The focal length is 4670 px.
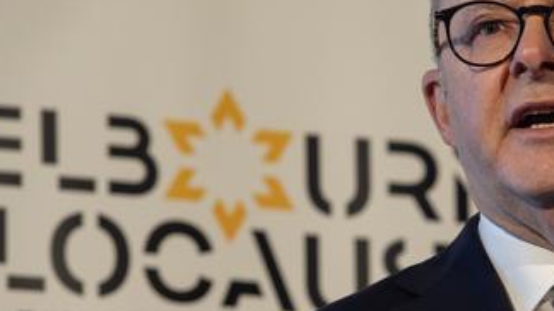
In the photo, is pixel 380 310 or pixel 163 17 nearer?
pixel 380 310

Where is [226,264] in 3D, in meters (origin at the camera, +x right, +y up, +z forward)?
(-0.08, -0.17, 7.19)

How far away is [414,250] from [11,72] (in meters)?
0.83

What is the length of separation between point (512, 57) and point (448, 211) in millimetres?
1869

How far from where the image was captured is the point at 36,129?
277 inches

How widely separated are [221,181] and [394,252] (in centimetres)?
40

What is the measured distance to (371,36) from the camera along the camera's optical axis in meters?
7.54

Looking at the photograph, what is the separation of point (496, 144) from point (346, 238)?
1.66m

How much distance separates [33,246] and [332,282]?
620 millimetres

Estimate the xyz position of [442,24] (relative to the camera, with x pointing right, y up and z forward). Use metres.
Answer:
(0.21, 0.17, 6.01)

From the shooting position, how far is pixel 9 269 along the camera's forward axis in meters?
6.92

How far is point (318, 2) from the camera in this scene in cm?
748

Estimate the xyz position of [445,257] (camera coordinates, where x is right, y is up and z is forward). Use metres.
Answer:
(0.22, -0.13, 6.02)

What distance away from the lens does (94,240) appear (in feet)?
23.0

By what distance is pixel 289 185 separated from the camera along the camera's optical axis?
732 cm

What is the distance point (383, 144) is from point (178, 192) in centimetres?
48

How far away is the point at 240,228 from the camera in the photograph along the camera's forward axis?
7225 millimetres

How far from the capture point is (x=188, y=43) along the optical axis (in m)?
7.28

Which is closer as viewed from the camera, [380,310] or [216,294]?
[380,310]

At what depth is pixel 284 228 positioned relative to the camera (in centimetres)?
729
